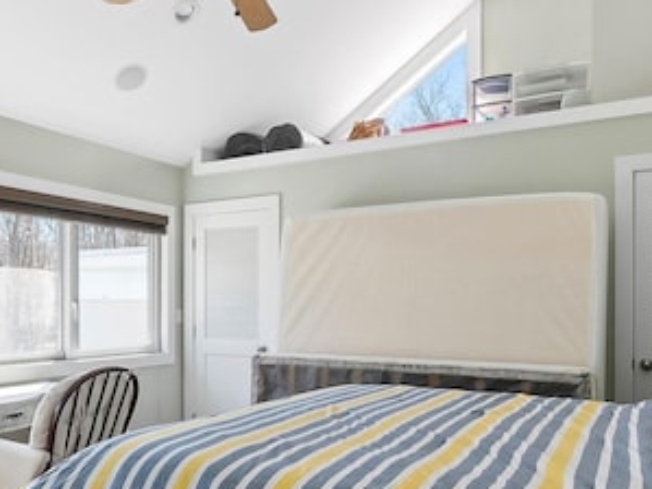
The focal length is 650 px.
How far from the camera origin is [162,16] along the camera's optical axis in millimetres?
3896

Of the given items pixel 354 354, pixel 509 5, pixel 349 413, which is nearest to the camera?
pixel 349 413

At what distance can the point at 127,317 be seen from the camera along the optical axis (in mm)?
4820

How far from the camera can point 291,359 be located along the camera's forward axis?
398 centimetres

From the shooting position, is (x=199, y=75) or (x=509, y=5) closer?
(x=199, y=75)

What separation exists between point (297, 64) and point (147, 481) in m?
3.84

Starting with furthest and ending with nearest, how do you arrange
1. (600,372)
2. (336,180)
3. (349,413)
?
(336,180), (600,372), (349,413)

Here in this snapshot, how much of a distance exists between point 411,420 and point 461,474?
0.68 metres

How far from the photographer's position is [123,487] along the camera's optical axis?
160 cm

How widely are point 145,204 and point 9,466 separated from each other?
8.33 feet

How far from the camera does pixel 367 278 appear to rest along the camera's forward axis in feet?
13.0

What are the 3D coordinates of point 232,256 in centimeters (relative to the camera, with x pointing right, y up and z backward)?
(-74, -11, -503)

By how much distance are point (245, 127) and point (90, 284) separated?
1718 millimetres

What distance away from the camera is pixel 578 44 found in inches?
205

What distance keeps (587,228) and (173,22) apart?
263 cm

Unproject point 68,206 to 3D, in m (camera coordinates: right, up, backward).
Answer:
(-1.71, 0.24, -4.25)

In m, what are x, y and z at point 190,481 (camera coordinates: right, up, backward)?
(-0.34, -0.59, -1.54)

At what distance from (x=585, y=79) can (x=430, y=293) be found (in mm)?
1703

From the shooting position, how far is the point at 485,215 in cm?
367

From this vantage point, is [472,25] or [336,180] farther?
[472,25]

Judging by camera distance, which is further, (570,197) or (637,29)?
(637,29)

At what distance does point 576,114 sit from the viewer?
152 inches

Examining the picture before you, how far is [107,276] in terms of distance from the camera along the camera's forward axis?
467 centimetres
